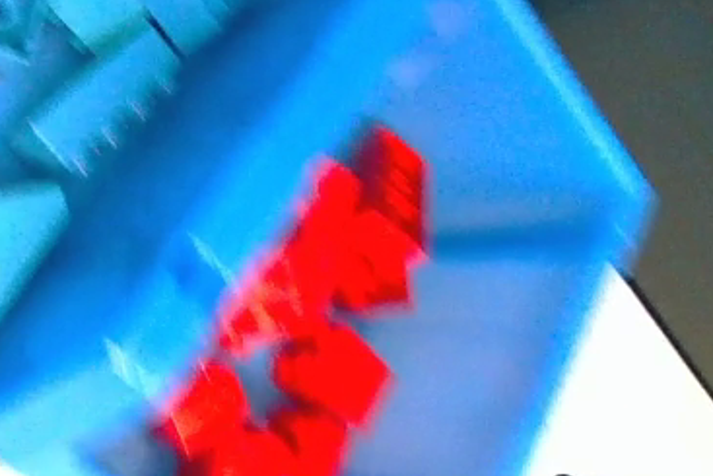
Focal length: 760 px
Input: Width of the red lego brick at (331, 372) please. (in inches) Just the number.
Output: 1.9
